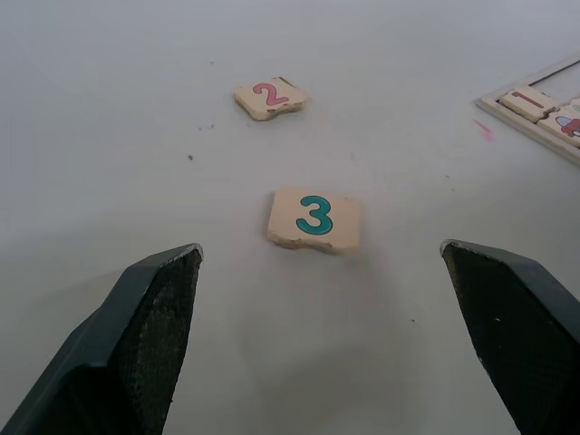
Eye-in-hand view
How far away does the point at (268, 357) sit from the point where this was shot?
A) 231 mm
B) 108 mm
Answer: B
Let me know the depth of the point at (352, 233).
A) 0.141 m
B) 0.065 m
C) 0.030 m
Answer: A
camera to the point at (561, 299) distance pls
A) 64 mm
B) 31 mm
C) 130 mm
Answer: A
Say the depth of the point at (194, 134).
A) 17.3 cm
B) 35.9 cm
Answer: A
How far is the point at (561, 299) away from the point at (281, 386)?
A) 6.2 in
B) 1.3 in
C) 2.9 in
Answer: C
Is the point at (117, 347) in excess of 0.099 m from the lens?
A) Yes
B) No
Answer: B
